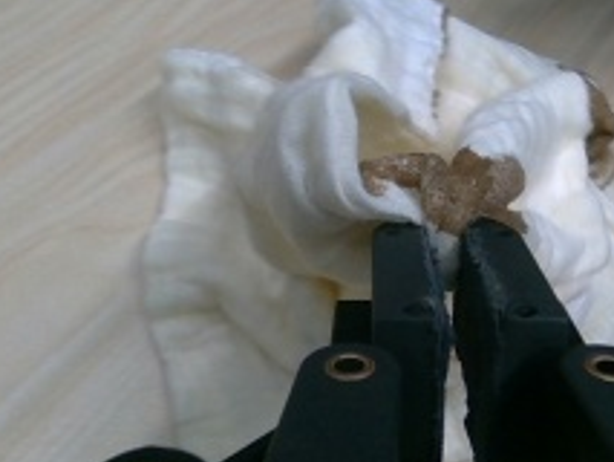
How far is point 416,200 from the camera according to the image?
0.12 meters

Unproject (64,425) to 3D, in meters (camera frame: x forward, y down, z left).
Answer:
(0.157, 0.046, 0.057)

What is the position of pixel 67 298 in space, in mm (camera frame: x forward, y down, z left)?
(175, 18, 62)

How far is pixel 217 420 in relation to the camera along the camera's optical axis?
0.16m

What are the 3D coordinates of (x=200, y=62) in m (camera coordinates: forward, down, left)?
(0.194, -0.051, 0.031)

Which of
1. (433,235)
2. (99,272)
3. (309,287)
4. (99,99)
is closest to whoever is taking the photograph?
(433,235)

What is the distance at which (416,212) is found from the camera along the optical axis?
113 mm

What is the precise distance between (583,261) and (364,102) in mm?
68

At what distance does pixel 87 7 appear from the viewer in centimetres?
23.9

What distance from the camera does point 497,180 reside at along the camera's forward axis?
12.3 cm

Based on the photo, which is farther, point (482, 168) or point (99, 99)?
point (99, 99)

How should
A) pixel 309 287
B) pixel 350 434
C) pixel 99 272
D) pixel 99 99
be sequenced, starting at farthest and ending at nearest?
pixel 99 99
pixel 99 272
pixel 309 287
pixel 350 434

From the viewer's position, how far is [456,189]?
118mm

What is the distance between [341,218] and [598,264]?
0.08 metres

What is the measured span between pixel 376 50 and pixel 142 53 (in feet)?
0.33

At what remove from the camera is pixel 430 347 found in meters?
0.08

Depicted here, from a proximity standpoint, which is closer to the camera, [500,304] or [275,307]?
[500,304]

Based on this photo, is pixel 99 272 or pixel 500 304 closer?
pixel 500 304

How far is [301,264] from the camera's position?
150 millimetres

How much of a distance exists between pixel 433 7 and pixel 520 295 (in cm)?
11.8

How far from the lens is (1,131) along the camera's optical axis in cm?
20.5
